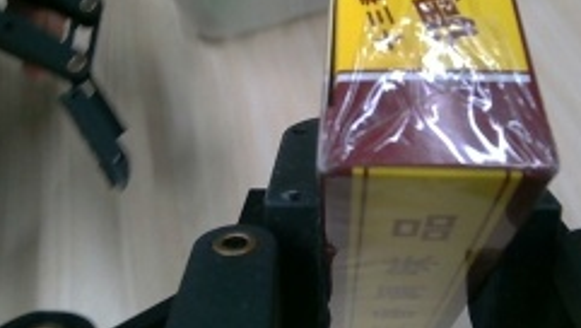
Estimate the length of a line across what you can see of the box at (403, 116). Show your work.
Actual span ≈ 2.3 cm
Opposite edges: (321, 116), (546, 116)
Span in the image = 546 - 321 = 225 px
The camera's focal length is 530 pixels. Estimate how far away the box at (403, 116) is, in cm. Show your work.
Distance = focal length × actual span / span in the image = 530 × 2.3 / 225 = 5.4 cm
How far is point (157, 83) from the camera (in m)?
0.268
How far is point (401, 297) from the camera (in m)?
0.077
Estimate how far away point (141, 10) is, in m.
0.300
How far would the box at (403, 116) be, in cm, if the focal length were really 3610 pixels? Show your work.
Distance = focal length × actual span / span in the image = 3610 × 2.3 / 225 = 36.9 cm
